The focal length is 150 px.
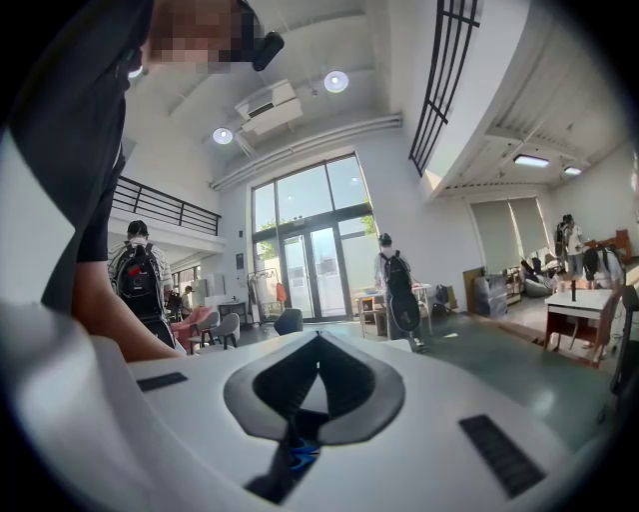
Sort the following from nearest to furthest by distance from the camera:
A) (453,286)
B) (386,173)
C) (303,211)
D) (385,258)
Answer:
(385,258)
(453,286)
(386,173)
(303,211)

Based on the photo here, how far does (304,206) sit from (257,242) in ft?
6.059

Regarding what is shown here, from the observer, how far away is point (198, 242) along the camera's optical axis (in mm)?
3664

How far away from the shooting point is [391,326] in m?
1.898

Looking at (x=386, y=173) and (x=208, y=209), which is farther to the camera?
(x=208, y=209)

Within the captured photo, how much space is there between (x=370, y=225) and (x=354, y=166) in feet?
6.072

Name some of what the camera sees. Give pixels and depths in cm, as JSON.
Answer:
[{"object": "person", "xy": [401, 285], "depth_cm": 169.2}]

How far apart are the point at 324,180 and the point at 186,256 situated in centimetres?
574.3

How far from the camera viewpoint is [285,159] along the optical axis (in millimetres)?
4120

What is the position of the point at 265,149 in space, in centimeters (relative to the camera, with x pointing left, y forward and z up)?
(189.6, 425.6, 362.9)

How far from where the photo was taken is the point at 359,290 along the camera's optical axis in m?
3.530

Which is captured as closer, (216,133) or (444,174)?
(444,174)

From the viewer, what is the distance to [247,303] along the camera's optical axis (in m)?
4.021

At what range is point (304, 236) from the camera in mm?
4091

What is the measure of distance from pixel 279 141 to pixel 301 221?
2944 mm

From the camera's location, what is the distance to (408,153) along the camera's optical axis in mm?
3200

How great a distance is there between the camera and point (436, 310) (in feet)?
8.278

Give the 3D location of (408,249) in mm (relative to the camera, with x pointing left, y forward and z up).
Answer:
(-1949, 3072, 172)
